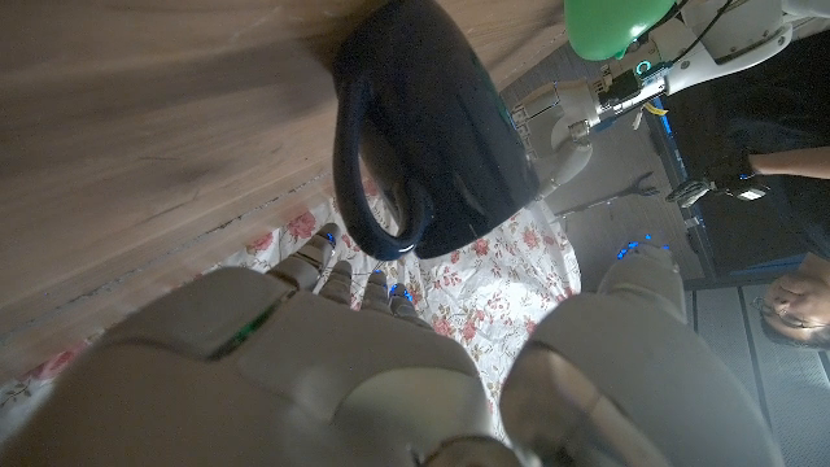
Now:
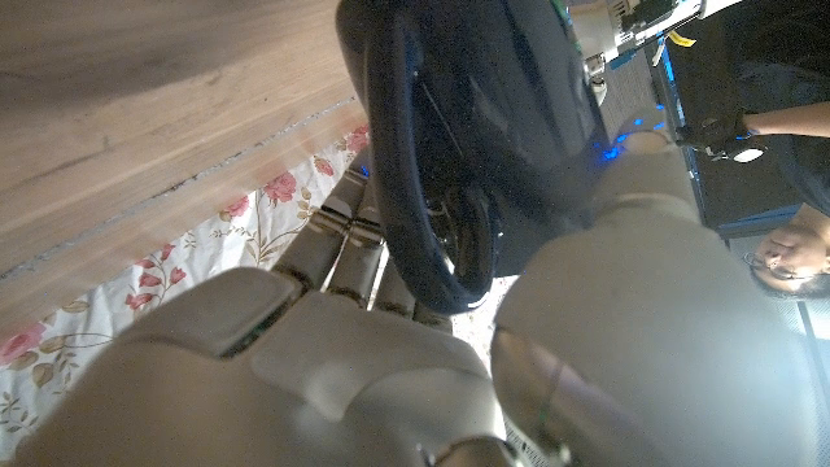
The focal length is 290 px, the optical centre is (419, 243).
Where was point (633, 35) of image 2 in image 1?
[611, 107]
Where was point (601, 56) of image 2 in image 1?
[585, 122]
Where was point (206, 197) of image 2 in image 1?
[241, 234]
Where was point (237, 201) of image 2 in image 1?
[263, 237]
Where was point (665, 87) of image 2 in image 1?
[663, 138]
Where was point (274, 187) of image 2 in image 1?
[296, 225]
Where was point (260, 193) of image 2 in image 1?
[283, 230]
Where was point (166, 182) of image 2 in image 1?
[218, 221]
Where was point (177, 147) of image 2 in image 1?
[236, 195]
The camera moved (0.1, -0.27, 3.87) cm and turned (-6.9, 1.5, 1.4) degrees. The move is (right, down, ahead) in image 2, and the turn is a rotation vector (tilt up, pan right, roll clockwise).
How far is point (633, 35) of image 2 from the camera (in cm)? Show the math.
Same point in image 1: (611, 107)
Lens distortion: small, but non-square pixels can throw off triangulation
Depth ≈ 31.1 cm
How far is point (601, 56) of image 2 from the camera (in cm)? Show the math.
Same point in image 1: (585, 122)
Lens distortion: small, but non-square pixels can throw off triangulation
Depth ≈ 34.1 cm
